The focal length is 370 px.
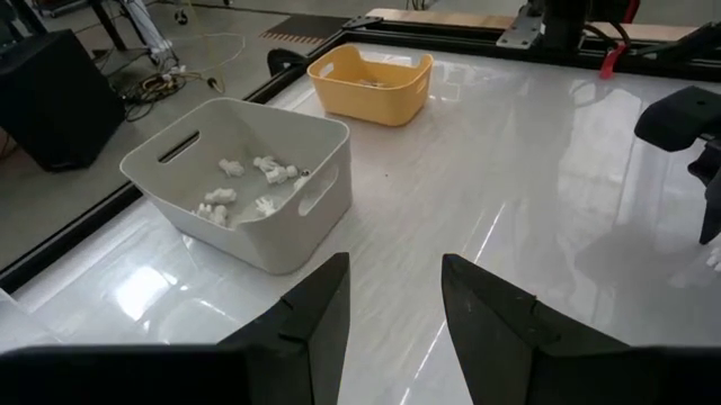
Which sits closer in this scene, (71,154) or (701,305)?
(701,305)

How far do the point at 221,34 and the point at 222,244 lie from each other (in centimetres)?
363.9

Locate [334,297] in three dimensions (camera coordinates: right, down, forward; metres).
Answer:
(-0.006, 0.019, 0.076)

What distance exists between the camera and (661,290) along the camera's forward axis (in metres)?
0.27

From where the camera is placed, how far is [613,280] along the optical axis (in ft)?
0.93

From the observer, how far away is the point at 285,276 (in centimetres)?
32.7

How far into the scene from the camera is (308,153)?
38.9cm

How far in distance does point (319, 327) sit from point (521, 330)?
0.04 metres

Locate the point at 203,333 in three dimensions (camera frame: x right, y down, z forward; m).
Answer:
(-0.131, 0.105, 0.297)

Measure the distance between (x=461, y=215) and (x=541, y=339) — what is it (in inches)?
11.71

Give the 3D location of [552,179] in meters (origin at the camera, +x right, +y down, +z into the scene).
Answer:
(0.191, -0.027, 0.368)

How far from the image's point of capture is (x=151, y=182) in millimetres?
369

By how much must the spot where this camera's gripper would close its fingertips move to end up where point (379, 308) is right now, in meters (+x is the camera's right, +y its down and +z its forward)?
(0.002, 0.064, 0.183)

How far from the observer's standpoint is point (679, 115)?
10.05 inches

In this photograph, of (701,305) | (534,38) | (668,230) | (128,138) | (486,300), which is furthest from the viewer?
(128,138)

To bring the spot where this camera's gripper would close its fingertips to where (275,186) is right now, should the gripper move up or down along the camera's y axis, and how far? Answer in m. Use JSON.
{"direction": "up", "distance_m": 0.041}

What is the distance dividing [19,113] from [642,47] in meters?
2.50

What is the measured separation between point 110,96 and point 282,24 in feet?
5.32

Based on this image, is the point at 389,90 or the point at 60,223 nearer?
the point at 389,90

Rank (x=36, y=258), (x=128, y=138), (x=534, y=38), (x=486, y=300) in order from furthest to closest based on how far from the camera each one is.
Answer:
(x=128, y=138) > (x=534, y=38) > (x=36, y=258) > (x=486, y=300)

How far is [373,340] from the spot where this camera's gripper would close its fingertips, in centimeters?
18.5

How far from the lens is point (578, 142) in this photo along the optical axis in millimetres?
400

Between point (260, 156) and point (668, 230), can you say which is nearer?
point (668, 230)

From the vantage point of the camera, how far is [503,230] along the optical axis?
0.33 meters

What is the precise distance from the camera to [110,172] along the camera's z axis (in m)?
2.02

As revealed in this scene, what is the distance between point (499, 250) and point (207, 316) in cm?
25.6

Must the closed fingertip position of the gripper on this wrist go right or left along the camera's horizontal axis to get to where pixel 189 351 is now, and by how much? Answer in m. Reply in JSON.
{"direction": "left", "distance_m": 0.027}
